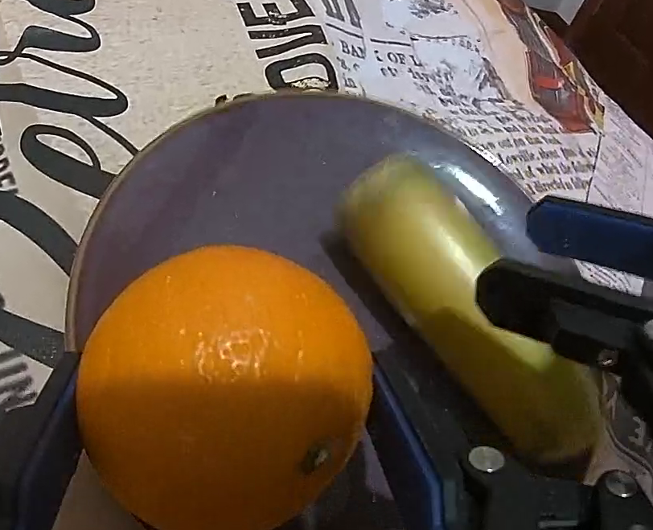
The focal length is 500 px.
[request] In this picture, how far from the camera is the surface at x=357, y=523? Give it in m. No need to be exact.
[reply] I'd estimate 0.13 metres.
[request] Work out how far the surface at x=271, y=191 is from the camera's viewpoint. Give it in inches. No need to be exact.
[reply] The camera is 7 inches from the surface at x=271, y=191.
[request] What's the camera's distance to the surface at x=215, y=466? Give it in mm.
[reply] 79 millimetres from the camera.
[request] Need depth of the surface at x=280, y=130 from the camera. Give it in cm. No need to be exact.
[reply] 18 centimetres, roughly.
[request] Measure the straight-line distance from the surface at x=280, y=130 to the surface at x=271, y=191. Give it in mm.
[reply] Just about 26 millimetres.
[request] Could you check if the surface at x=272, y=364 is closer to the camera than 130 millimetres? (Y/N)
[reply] Y.
